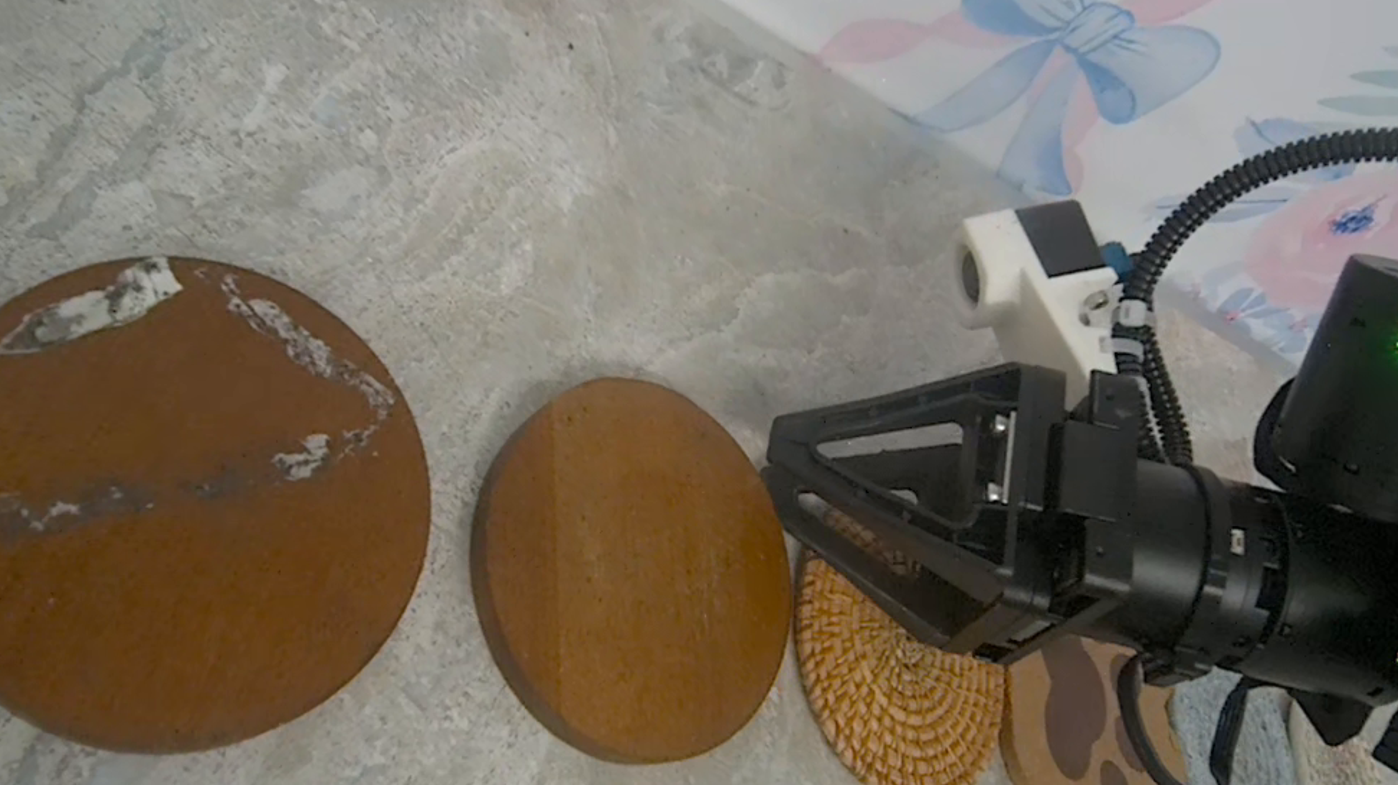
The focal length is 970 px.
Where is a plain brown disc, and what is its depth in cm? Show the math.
Location: (161, 475)
Endpoints: (163, 259), (163, 751)
Size in pixels = 751 - 259 = 492 px
Physical size ≈ 10.7 cm
Depth = focal length × physical size / size in pixels = 970 × 10.7 / 492 = 21.1 cm
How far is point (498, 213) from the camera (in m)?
0.314
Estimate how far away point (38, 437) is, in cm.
20.8
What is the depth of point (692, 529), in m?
0.306
